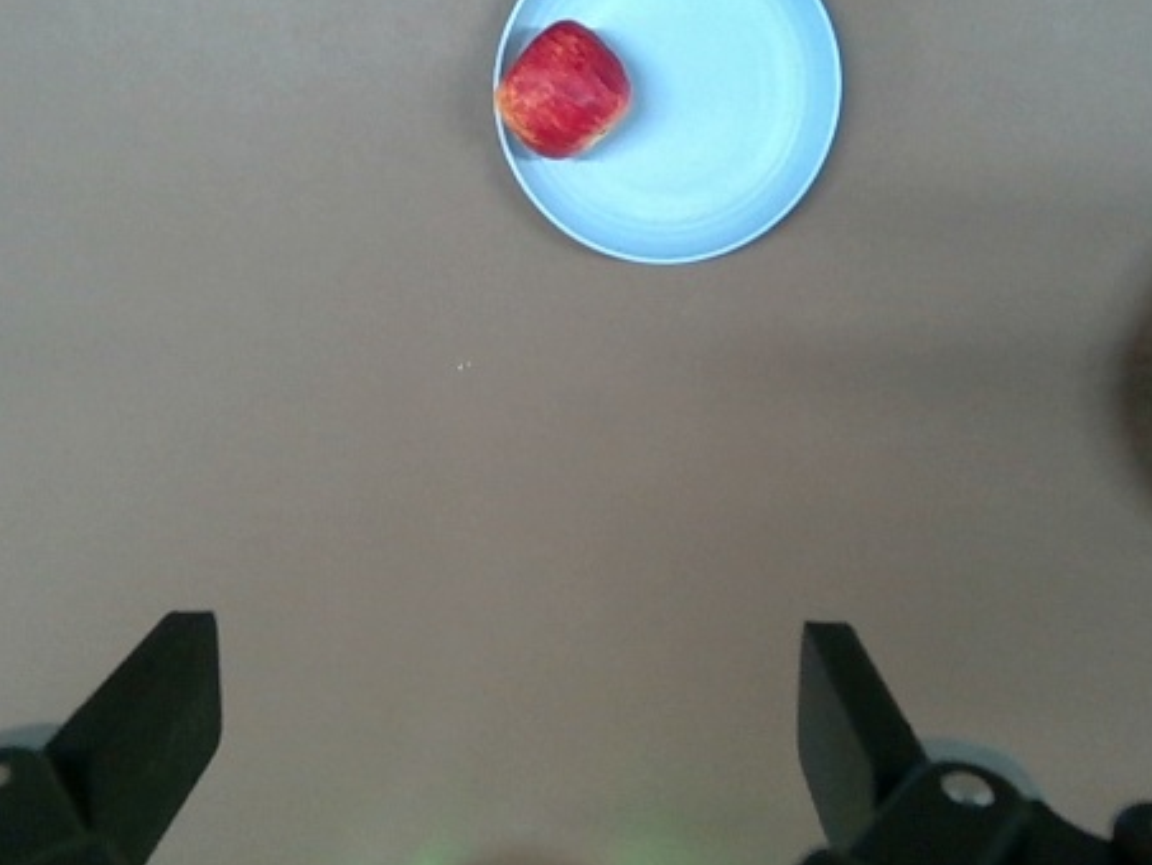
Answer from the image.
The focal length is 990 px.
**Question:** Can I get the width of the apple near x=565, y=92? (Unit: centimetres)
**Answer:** 6.7 centimetres

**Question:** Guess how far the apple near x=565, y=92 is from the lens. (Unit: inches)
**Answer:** 20.7 inches

